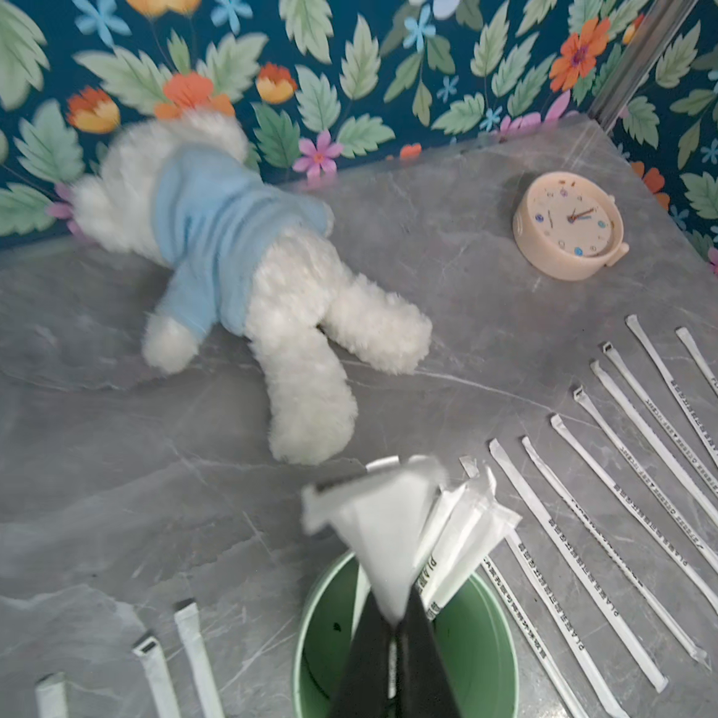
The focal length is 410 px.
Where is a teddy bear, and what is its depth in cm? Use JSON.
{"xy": [174, 202], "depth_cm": 31.5}
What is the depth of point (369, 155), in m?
0.510
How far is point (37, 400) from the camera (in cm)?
34.1
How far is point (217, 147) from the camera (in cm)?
32.6
